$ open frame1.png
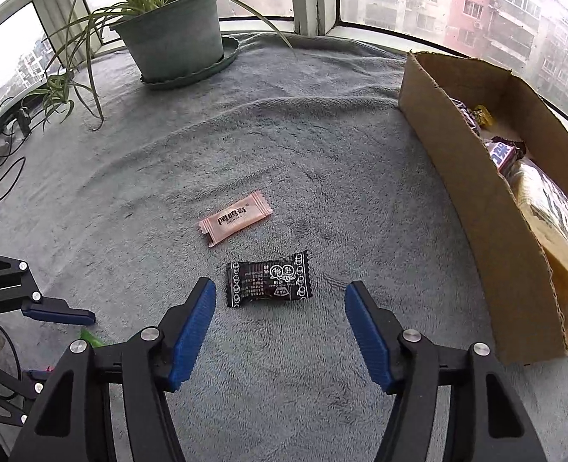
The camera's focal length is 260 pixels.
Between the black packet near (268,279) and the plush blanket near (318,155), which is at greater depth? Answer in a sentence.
My answer is the plush blanket.
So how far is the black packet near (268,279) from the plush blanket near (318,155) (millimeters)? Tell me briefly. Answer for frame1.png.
About 104 millimetres.
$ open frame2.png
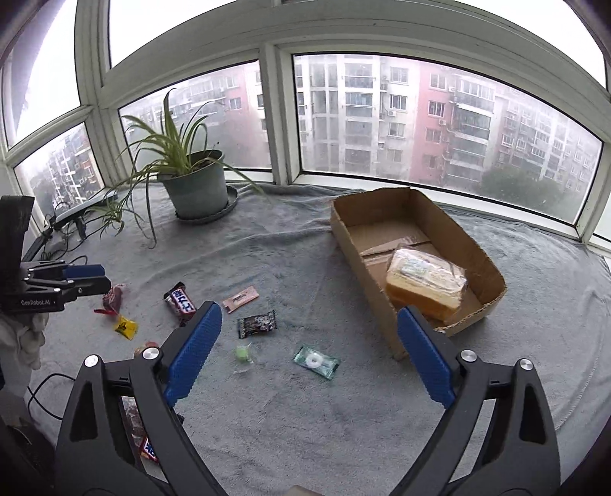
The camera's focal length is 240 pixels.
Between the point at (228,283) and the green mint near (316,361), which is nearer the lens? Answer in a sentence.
The green mint near (316,361) is closer to the camera.
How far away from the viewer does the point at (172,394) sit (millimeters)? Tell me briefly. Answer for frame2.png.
Depth: 55 millimetres.
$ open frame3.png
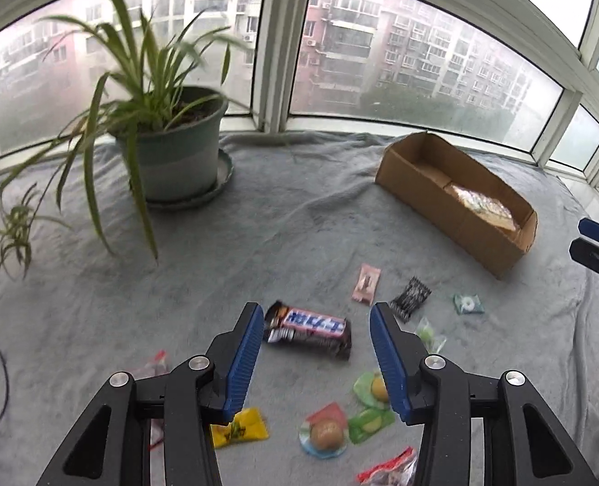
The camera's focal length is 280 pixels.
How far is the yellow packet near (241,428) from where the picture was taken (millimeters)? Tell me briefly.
Somewhere near 176 millimetres.
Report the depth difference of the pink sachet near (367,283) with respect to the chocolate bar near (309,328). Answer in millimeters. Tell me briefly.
Around 56 millimetres deeper.
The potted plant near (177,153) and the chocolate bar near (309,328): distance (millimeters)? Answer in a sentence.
They're about 215 millimetres apart.
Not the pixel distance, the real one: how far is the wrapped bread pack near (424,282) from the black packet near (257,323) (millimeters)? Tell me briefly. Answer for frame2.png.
Best guess: 202 millimetres.
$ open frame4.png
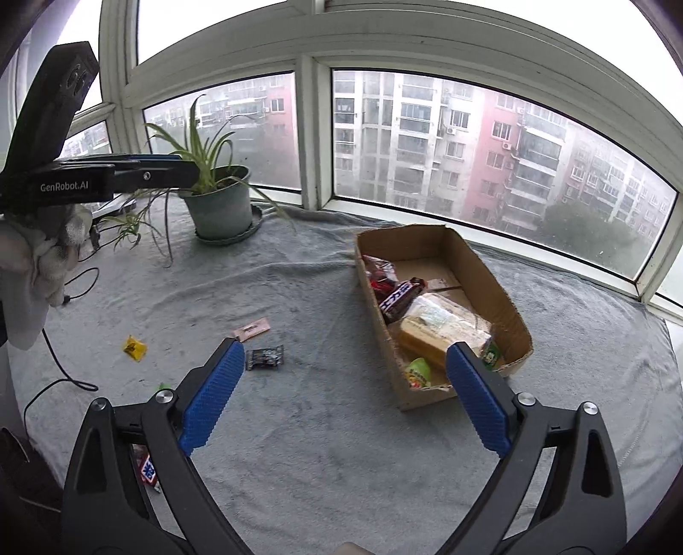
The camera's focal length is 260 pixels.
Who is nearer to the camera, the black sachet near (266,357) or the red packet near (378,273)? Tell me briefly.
The black sachet, I think.
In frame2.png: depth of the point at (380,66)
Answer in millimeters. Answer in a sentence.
It's 337 millimetres away.
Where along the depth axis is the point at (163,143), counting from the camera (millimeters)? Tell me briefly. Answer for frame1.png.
213 millimetres or so.
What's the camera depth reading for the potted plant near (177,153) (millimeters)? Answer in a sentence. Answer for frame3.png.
The depth is 261 millimetres.
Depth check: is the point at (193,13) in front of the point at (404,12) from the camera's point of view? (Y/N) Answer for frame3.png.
Y
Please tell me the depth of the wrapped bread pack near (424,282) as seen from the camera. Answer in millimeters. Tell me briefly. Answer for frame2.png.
Somewhere near 248 millimetres.
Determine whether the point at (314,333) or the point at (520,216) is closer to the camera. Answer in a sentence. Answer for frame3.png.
The point at (314,333) is closer.
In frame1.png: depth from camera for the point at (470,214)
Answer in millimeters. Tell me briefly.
Depth: 138 millimetres.
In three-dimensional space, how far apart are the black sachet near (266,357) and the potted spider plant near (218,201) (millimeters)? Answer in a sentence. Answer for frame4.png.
I get 281 millimetres.
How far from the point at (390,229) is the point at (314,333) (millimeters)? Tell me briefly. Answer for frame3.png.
About 187 millimetres.
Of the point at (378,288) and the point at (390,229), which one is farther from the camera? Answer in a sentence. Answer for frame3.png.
The point at (390,229) is more distant.
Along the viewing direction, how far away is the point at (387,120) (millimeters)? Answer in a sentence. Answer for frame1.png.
The depth is 206 millimetres.
